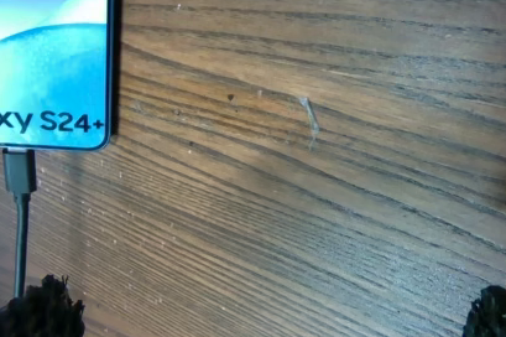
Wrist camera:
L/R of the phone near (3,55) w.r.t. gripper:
left
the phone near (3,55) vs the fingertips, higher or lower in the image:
higher
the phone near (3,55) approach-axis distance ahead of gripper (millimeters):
97
